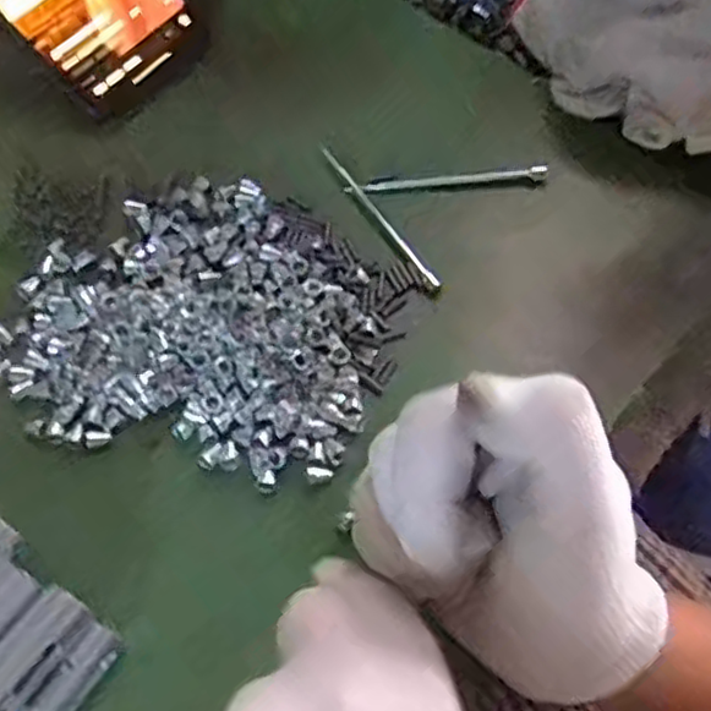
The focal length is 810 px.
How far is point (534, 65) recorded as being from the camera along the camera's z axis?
0.39 m

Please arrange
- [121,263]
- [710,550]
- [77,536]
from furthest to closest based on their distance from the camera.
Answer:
[710,550] > [121,263] > [77,536]

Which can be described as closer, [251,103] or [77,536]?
[77,536]

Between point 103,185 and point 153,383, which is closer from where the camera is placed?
point 153,383

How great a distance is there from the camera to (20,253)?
355mm

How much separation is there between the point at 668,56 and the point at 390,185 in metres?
0.13

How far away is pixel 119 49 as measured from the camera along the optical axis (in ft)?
1.25

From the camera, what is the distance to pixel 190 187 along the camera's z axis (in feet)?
1.19

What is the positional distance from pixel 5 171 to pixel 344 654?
0.28 m

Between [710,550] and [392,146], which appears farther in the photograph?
[710,550]

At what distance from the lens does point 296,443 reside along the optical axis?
1.019ft

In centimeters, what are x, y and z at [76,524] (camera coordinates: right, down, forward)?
(-10.3, 6.3, 30.4)

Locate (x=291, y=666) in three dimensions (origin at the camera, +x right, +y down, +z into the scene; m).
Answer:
(-0.017, 0.083, 0.216)

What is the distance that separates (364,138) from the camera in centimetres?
37.1

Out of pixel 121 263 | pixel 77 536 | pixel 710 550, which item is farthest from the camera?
pixel 710 550

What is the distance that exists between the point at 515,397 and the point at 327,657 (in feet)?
0.28

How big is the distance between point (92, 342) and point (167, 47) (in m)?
0.15

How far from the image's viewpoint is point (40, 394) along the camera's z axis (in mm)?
325

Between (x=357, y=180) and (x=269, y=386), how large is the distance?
108 mm

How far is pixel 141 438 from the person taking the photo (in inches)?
12.48

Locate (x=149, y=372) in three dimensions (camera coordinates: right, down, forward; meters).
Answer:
(-0.082, 0.007, 0.326)

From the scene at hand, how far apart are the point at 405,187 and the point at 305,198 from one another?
46 millimetres

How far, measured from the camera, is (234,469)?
0.31 m
